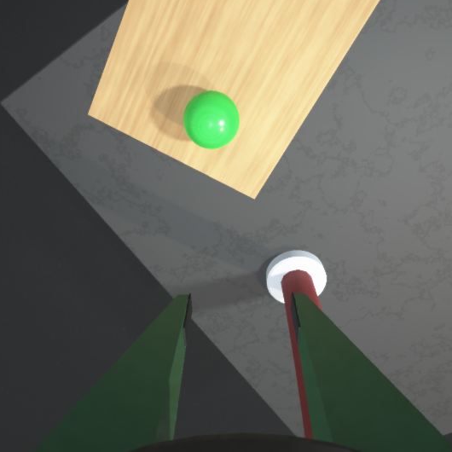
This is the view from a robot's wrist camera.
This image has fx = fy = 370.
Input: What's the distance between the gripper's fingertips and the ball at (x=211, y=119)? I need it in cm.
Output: Something like 30.0 centimeters.
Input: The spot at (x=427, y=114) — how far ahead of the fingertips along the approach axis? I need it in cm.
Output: It's 36.8 centimeters.
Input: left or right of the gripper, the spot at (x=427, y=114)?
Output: For the spot at (x=427, y=114), it's right.
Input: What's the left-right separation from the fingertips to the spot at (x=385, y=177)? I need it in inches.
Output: Estimate: 7.8 inches to the right.
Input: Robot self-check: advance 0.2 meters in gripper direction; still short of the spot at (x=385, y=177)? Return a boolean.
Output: True
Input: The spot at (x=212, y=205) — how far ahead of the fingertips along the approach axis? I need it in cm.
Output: Looks like 36.6 centimeters.
